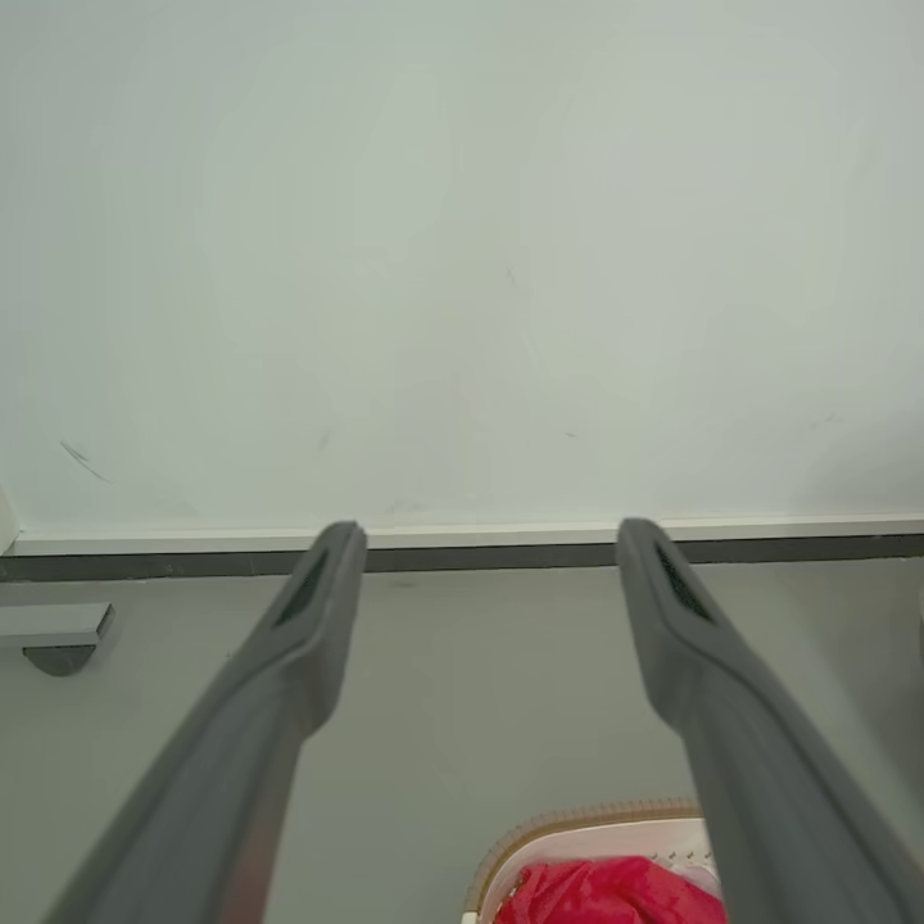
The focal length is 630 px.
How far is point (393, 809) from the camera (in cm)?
56.1
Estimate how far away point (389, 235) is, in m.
0.585
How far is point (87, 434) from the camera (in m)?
0.684
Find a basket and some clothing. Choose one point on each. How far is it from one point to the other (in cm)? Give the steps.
Basket: at (592, 823), depth ~ 40.6 cm
Clothing: at (611, 892), depth ~ 41.0 cm
Gap across the image ~ 5.2 cm
Depth gap = 41.0 - 40.6 = 0.4 cm
Total distance = sqrt(gap across the image**2 + depth gap**2) = sqrt(5.2**2 + 0.4**2) = 5.2 cm
